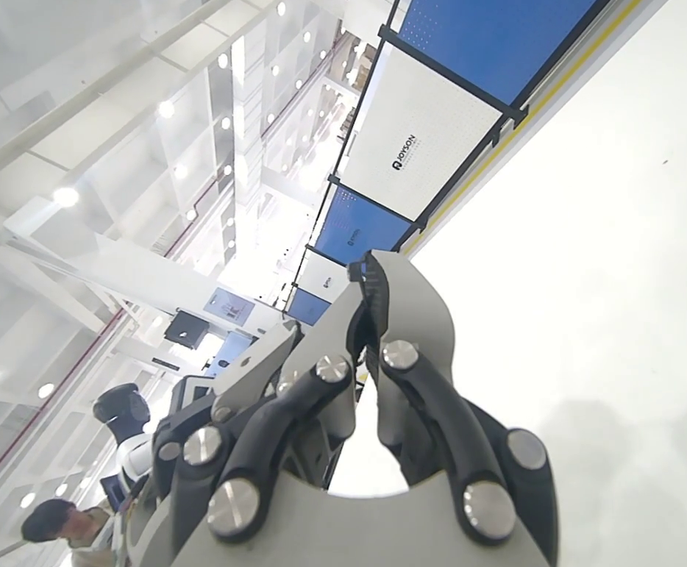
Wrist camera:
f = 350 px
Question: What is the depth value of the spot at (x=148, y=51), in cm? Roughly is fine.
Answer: 428

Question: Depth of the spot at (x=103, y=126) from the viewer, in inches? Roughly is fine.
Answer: 155

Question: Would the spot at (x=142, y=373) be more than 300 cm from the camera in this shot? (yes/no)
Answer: Yes

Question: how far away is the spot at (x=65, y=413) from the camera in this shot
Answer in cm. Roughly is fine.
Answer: 496

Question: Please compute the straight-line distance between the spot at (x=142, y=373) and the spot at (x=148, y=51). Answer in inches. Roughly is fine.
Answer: 188

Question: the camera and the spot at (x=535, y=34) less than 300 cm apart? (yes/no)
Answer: Yes

